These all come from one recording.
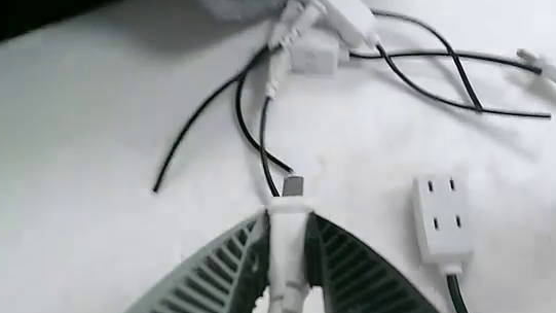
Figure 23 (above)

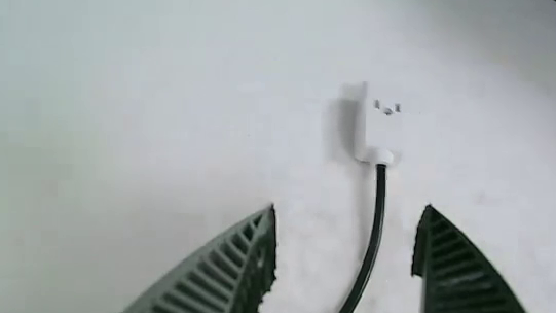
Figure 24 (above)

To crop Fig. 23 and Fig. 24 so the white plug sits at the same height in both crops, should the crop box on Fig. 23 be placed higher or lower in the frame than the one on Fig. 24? lower
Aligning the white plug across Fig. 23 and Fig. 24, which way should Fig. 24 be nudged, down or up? down
